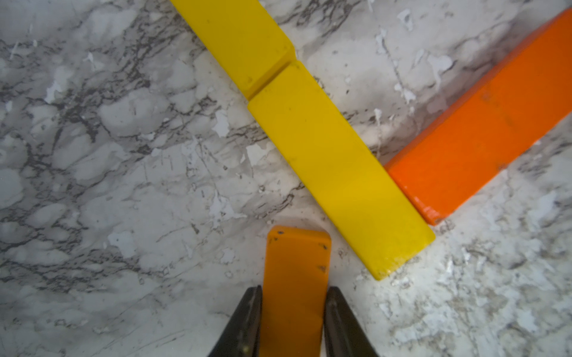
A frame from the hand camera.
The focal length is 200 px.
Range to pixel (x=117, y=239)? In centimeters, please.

11.2 centimeters

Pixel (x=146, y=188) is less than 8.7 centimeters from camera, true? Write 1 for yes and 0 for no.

0

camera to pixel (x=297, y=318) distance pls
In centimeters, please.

8.2 centimeters

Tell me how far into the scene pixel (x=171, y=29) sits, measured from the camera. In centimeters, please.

10.7 centimeters

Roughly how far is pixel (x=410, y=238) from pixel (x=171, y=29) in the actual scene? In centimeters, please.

15.1 centimeters

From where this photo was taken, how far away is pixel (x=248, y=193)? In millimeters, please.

104 millimeters

